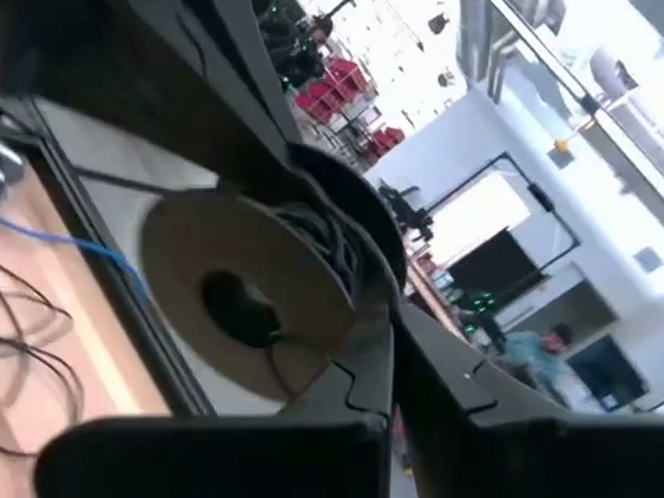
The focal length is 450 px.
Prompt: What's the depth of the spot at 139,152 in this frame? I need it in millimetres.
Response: roughly 2540 mm

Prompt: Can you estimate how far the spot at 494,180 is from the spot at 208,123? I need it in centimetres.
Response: roughly 394.9 cm

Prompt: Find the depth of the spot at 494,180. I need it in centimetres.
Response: roughly 375.9 cm

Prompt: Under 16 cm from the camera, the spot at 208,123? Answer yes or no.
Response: yes

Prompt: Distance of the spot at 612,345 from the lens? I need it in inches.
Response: roughly 110.5 in

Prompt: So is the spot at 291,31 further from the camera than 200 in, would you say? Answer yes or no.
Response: no

